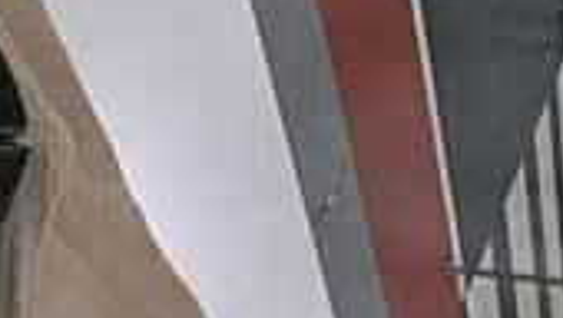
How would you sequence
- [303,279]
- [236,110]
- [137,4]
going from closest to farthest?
[137,4]
[236,110]
[303,279]

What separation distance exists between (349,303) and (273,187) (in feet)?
6.887

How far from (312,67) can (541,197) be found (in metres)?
3.727

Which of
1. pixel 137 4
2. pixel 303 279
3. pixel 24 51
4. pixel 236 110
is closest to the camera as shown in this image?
pixel 24 51

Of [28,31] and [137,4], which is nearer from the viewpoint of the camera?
[28,31]

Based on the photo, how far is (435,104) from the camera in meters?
3.496

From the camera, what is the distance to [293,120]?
2.314 metres

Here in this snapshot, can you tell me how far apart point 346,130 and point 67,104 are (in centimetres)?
222.9

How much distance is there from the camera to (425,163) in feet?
11.135

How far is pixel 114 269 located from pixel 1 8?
0.181m

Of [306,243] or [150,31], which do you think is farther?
[306,243]

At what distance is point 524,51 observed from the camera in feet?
16.777

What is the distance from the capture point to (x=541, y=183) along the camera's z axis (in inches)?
218.68

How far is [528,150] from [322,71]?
3.211m

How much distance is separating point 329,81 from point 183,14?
1.973 metres

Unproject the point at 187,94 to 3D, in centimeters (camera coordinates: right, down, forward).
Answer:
(-7.7, -5.3, 58.1)

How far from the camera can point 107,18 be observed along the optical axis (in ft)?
1.650

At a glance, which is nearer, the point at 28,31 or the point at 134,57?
the point at 28,31

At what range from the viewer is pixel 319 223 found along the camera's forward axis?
2.485 m

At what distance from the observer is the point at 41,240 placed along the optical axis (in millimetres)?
427

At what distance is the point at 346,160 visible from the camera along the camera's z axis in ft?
8.672

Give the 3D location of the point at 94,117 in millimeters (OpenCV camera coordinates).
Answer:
(-119, -26, 453)

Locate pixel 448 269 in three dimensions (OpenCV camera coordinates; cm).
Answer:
(85.7, 56.8, 372.0)
